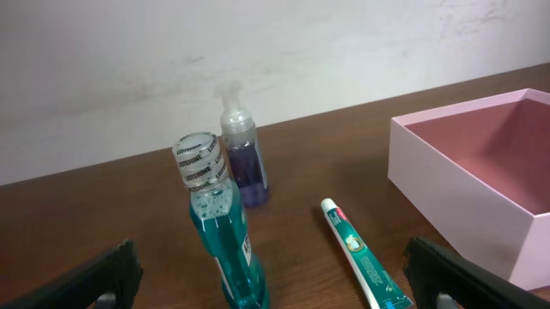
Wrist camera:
Operator: If the end effector should aim straight at the toothpaste tube at column 361, row 262, what in-plane move is needed, in meters? Tell me briefly.
Robot: 0.083 m right and 0.138 m down, roughly.
Operator: How far do the arm's fingertips sit from the purple pump bottle at column 243, row 151, in meters? Tell me briefly.
Robot: About 0.265 m.
Operator: In this picture, the teal mouthwash bottle at column 222, row 231 is left of the gripper or right? Tell me briefly.
Robot: The answer is left.
